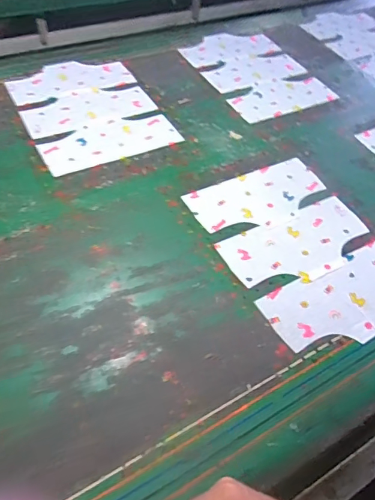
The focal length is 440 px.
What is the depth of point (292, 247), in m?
0.853
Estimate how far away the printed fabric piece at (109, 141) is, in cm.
99.9
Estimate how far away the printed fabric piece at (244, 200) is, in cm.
92.8
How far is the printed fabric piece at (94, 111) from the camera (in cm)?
107.1
